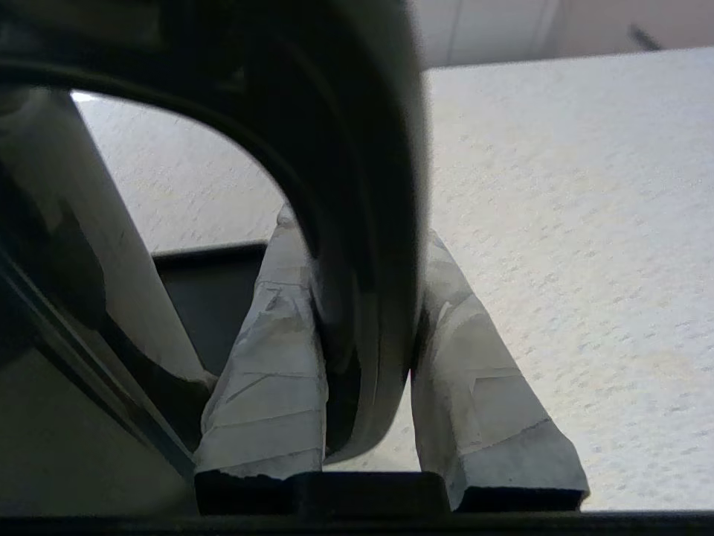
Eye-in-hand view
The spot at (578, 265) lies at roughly 32 cm from the camera.
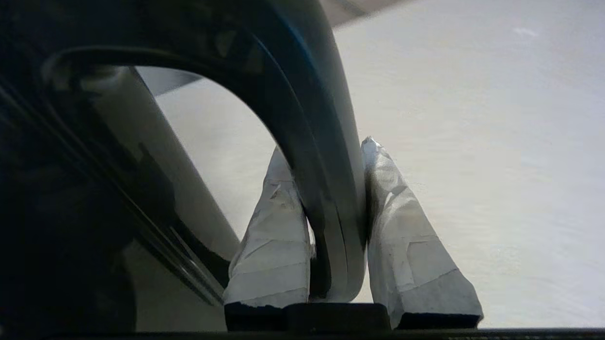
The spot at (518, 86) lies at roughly 41 cm from the camera.
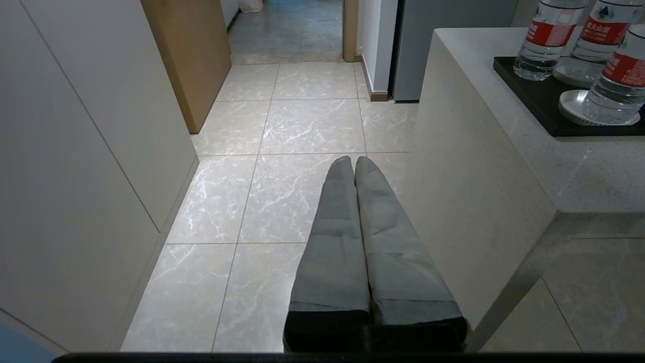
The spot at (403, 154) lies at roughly 171 cm from the camera.
